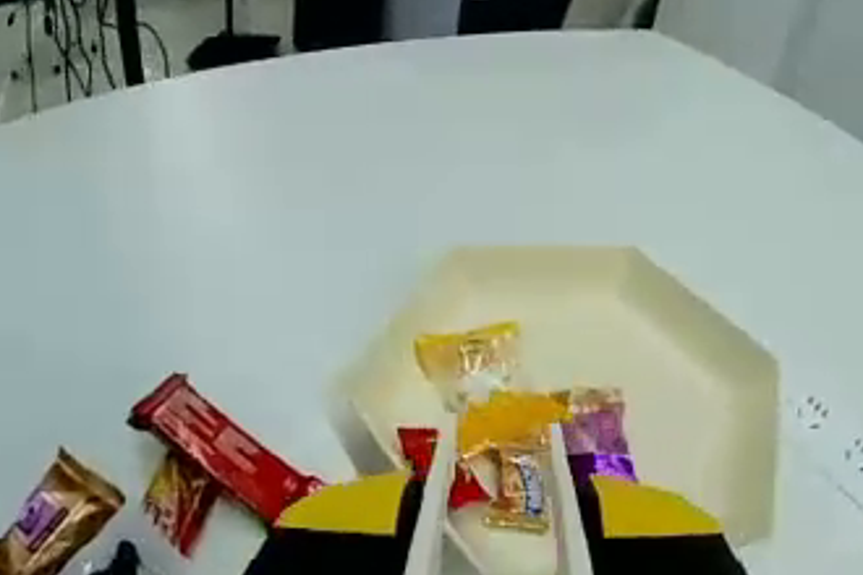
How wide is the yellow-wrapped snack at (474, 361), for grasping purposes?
1.7 in.
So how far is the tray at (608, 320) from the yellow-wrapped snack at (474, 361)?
4.1 in.
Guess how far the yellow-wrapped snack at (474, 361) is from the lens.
10.1 in.
